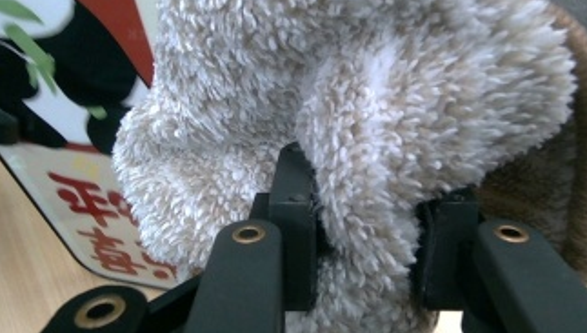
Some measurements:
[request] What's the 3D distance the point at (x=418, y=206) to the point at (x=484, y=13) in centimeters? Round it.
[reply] That's roughly 4 cm.
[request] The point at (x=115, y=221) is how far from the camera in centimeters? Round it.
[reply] Roughly 30 cm from the viewpoint.
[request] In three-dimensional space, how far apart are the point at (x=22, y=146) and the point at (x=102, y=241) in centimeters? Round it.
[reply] About 9 cm.
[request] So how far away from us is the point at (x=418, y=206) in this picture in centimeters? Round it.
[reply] Its depth is about 8 cm.
